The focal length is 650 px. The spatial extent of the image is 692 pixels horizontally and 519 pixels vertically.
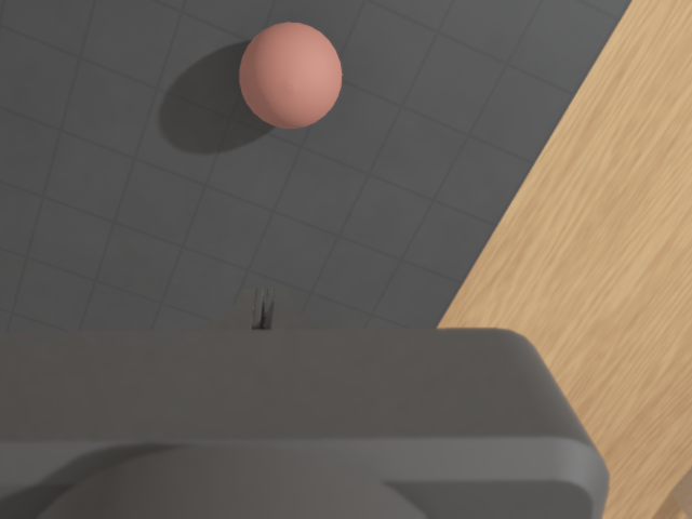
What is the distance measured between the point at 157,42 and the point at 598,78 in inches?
48.28

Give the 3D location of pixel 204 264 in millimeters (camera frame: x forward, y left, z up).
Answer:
(515, 113, -4)

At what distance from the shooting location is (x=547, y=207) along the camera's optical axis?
5.129 ft

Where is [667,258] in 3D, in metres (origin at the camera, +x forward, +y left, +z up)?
(1.653, -0.783, 0.001)

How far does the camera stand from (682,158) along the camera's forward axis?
60.55 inches

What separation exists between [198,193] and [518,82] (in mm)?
246

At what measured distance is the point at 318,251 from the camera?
519 mm

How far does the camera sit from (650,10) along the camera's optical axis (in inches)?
54.56

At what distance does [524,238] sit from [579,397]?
1.724 ft

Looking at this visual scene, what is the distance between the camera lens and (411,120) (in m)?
0.478

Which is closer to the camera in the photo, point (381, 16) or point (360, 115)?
point (381, 16)

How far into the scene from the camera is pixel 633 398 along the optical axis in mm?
1840

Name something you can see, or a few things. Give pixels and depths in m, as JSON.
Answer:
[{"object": "ball", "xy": [290, 75], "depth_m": 0.392}]

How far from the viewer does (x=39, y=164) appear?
46.8 cm

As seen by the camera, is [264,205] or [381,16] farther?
[264,205]

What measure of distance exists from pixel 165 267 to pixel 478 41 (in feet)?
0.945

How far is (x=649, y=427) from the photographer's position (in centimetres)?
189.2
